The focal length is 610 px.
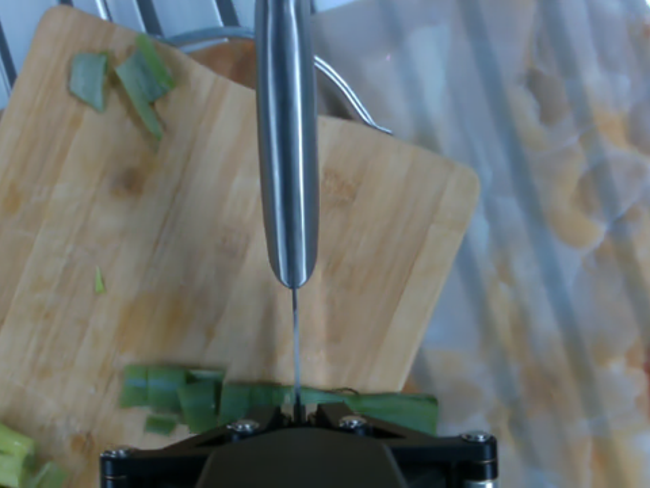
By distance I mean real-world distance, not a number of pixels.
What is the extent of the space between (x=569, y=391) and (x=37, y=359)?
0.275 meters

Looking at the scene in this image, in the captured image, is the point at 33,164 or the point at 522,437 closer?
the point at 33,164

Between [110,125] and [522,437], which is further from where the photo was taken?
[522,437]

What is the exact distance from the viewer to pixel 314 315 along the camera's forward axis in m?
0.307

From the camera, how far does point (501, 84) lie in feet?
1.057

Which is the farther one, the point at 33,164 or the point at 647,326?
the point at 647,326

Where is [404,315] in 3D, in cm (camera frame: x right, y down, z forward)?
(4.0, 3.6, 30.8)

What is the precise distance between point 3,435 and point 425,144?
0.257m

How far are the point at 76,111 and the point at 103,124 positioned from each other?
0.049 feet

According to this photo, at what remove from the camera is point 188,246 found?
1.001ft

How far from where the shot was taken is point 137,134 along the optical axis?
0.303 meters

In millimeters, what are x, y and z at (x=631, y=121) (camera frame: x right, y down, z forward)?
(158, -63, 324)

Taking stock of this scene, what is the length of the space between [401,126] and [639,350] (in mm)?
170

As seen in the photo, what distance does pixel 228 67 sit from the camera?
32.1 centimetres

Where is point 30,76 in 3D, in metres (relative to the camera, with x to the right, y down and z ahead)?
(-0.147, -0.083, 0.303)

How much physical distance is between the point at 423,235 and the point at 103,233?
0.526 feet

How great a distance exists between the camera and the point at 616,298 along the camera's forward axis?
325 millimetres

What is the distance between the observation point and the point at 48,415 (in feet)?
1.003

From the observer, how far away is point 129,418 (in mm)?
306

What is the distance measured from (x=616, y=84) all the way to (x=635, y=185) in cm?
5.3

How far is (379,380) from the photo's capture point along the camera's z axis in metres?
0.308
